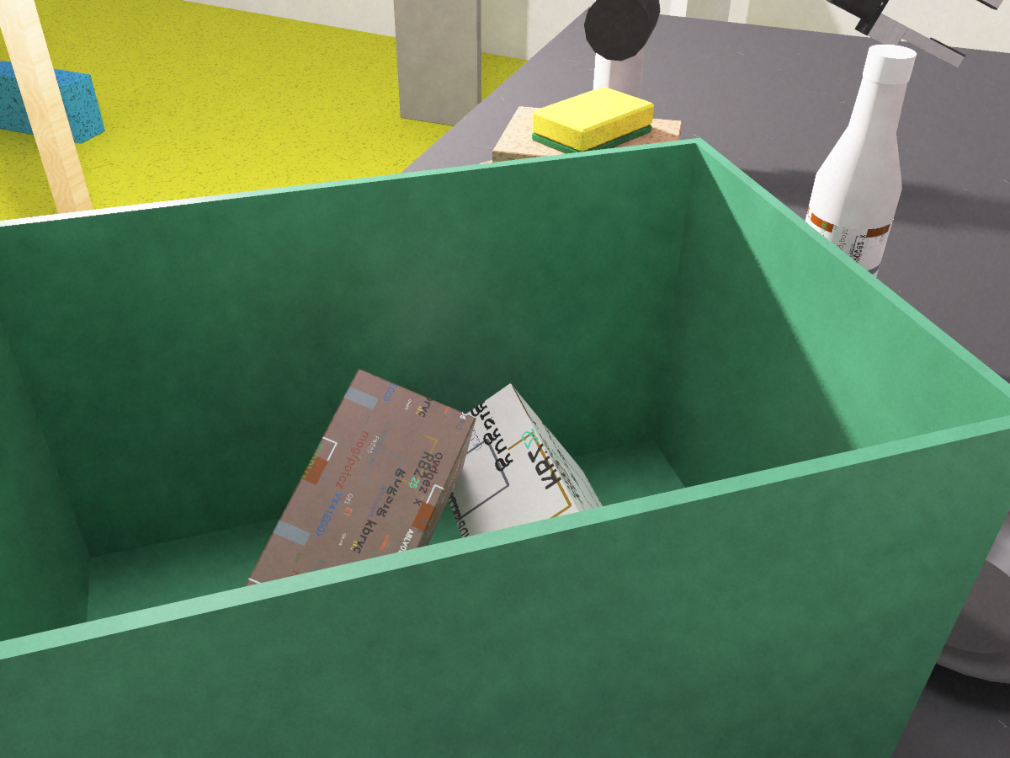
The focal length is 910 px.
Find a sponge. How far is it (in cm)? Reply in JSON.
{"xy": [592, 121], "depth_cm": 69.5}
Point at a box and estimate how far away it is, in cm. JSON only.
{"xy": [369, 482], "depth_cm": 40.1}
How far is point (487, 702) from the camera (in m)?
0.308
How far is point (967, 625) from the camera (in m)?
0.509
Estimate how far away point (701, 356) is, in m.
0.543
